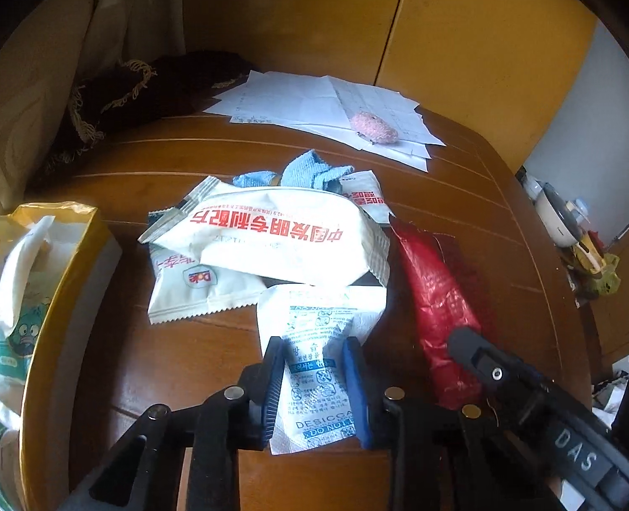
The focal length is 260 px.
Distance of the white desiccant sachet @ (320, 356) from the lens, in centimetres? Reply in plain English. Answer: Relative to the camera, the white desiccant sachet @ (320, 356) sits at a depth of 10.9 centimetres.
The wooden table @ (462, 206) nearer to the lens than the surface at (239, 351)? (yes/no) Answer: No
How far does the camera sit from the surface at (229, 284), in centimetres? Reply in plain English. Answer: The surface at (229, 284) sits 14.0 centimetres from the camera.
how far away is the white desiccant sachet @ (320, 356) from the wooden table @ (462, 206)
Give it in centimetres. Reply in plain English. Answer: As the crow flies, the wooden table @ (462, 206) to the white desiccant sachet @ (320, 356) is 24.2 centimetres.
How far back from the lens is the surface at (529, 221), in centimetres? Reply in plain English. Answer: The surface at (529, 221) sits 28.8 centimetres from the camera.
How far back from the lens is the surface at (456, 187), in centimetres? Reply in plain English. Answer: The surface at (456, 187) sits 27.4 centimetres from the camera.
